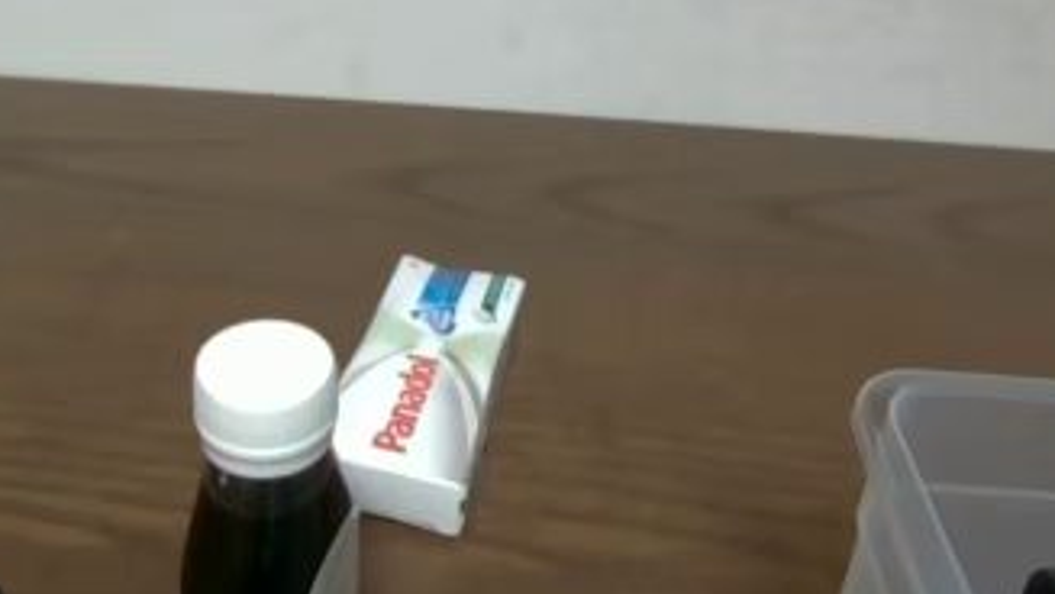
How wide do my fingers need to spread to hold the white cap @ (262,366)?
around 2.9 cm
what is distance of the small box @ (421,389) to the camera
around 34.6 cm
